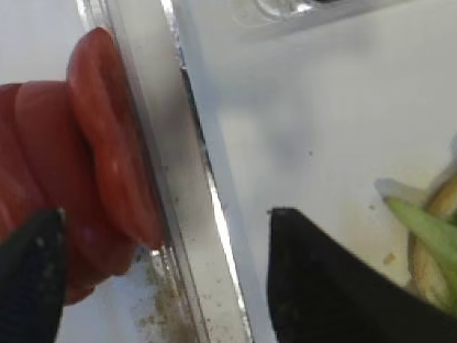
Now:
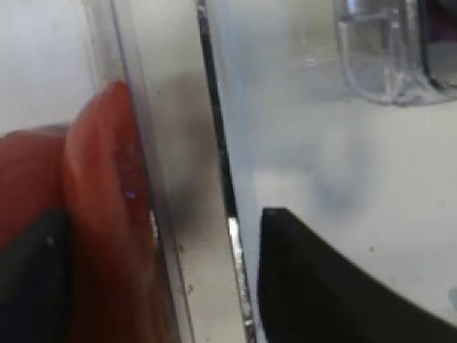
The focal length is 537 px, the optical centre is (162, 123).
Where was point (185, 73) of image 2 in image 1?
[156, 29]
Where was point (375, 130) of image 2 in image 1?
[300, 59]
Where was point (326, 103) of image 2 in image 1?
[262, 42]
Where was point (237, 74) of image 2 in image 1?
[194, 25]
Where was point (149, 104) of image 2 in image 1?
[131, 55]
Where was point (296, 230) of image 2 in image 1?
on the gripper
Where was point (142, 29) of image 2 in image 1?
out of view
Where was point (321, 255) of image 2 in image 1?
on the gripper
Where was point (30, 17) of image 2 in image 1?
out of view
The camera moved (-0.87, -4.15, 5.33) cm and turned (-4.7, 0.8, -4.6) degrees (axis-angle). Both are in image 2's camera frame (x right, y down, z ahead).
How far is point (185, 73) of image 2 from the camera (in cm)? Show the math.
Same point in image 1: (156, 29)
Lens distortion: small
With the camera's turn undone = (156, 29) rotated by (4.7, -0.8, 4.6) degrees = (158, -18)
Parallax in y = -18 - 73 = -91 px
Pixels from centre = -18 - 123 = -141 px
Depth = (focal length * move down - pixels from centre * move ahead) / parallax = (537 * (-4.15) - (-141) * 5.33) / (-91) = (-2228.55 - (-751.53)) / (-91) = -1477.02 / (-91) = 16.2 cm
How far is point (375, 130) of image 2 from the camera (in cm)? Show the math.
Same point in image 1: (300, 59)
Lens distortion: small
With the camera's turn undone = (300, 59) rotated by (4.7, -0.8, 4.6) degrees = (300, 25)
Parallax in y = 25 - 130 = -105 px
Pixels from centre = 25 - 123 = -98 px
Depth = (focal length * move down - pixels from centre * move ahead) / parallax = (537 * (-4.15) - (-98) * 5.33) / (-105) = (-2228.55 - (-522.34)) / (-105) = -1706.21 / (-105) = 16.2 cm
